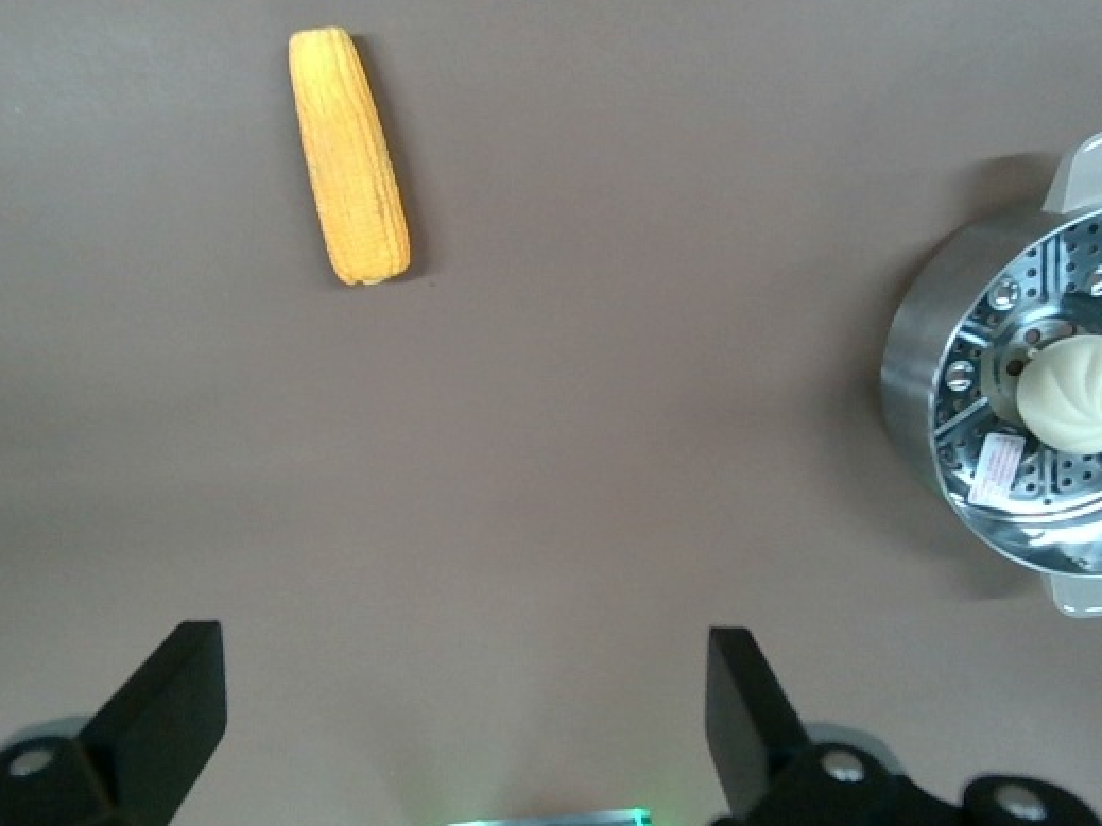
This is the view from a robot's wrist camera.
Q: Please, the length of the knobbly yellow corn at [355, 185]? Tell me briefly.
A: close to 6.1 inches
Q: Width across the knobbly yellow corn at [355, 185], please. Tell me briefly.
A: Around 1.9 inches, I'd say.
Q: distance from camera to the knobbly yellow corn at [355, 185]? Tell me briefly.
A: Close to 19.4 inches.
